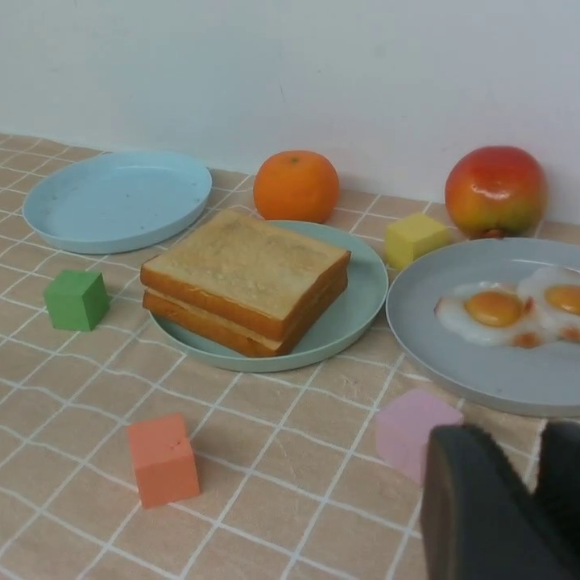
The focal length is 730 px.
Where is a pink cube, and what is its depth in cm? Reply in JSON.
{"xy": [403, 431], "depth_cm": 41.1}
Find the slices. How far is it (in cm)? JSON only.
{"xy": [246, 262], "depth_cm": 53.4}
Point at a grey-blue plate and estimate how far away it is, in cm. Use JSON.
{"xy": [531, 387], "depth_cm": 46.9}
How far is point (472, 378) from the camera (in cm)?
48.2
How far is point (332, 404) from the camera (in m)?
0.480
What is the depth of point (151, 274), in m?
0.528
